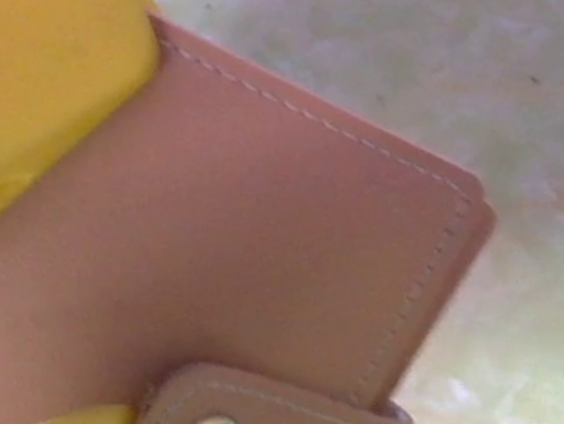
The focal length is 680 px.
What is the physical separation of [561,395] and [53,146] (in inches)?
6.61

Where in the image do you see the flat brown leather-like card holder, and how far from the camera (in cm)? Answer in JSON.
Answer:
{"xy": [281, 254], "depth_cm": 9.3}

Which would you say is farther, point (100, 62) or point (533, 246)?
point (533, 246)

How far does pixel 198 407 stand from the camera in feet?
0.297

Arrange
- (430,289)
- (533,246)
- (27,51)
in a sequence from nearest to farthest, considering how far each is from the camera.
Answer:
(27,51) → (430,289) → (533,246)

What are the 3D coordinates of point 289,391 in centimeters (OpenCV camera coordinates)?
(0.1, 2.4, 9.3)

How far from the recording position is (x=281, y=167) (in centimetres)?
9.2

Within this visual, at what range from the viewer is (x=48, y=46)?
78mm

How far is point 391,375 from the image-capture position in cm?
9.8

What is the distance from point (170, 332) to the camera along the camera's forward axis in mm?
93

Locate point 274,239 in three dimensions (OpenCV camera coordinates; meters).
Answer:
(-0.001, 0.004, 0.093)

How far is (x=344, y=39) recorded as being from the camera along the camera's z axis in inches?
9.70

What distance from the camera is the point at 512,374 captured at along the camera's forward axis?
203mm

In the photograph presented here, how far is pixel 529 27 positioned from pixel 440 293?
148 millimetres

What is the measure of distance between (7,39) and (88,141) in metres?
0.017

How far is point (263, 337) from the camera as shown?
0.310ft

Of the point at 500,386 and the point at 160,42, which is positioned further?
the point at 500,386
